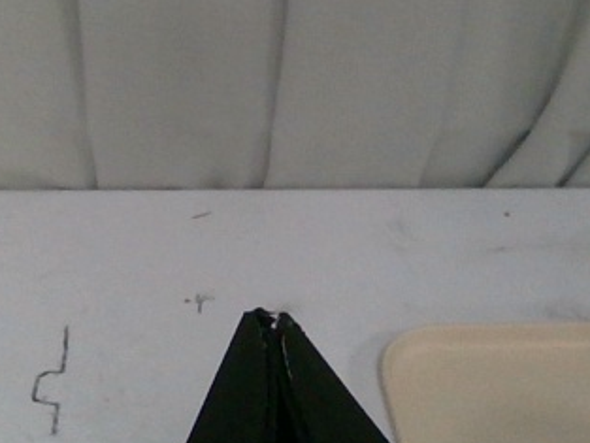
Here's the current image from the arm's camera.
In camera coordinates, the plate at (562, 421) has a depth of 411 mm.
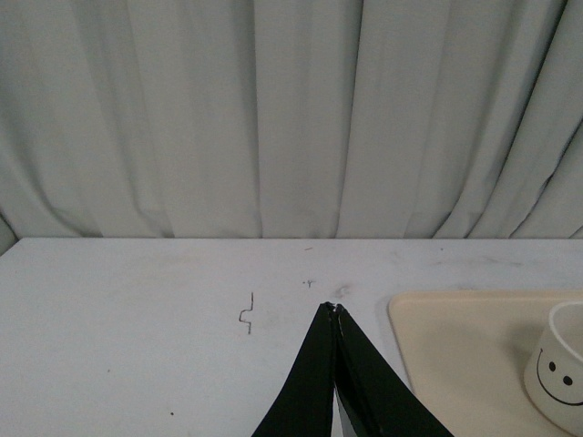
In camera coordinates, the spot at (404, 125) has a depth of 457 mm.
